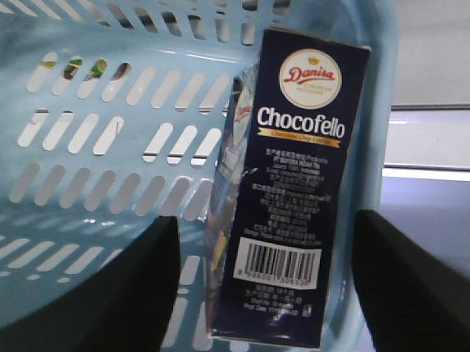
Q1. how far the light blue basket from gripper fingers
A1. 21.5 centimeters

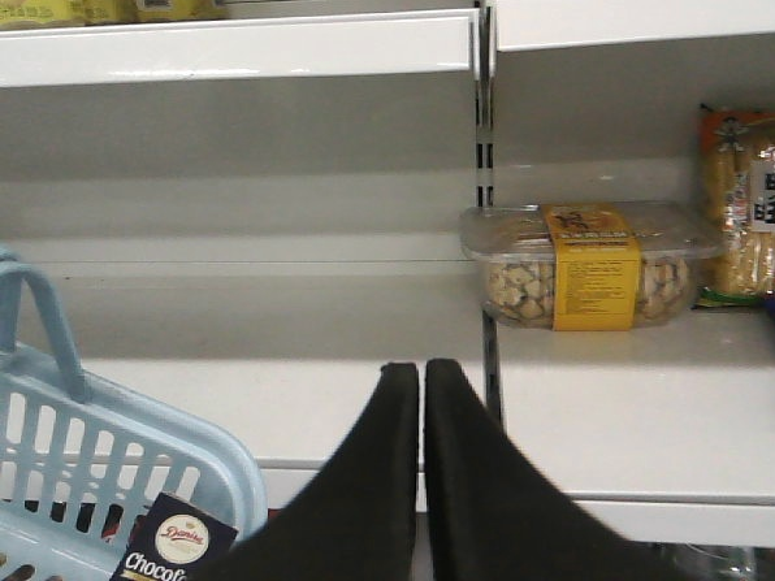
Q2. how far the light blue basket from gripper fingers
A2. 28.6 centimeters

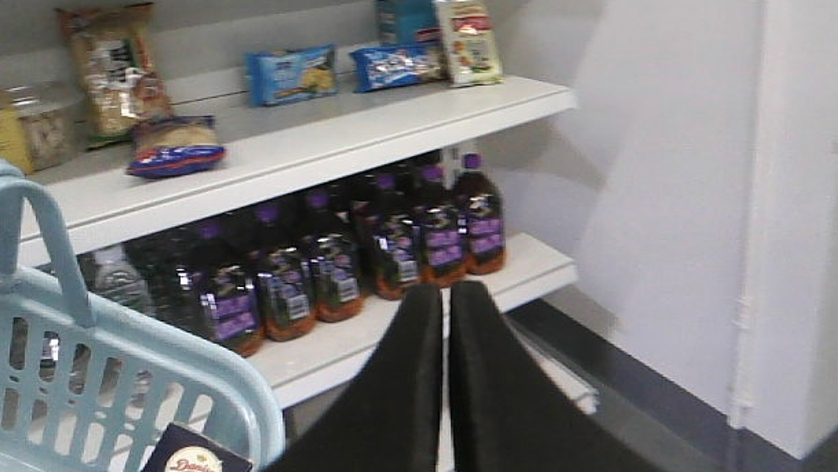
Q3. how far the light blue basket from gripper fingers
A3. 31.7 centimeters

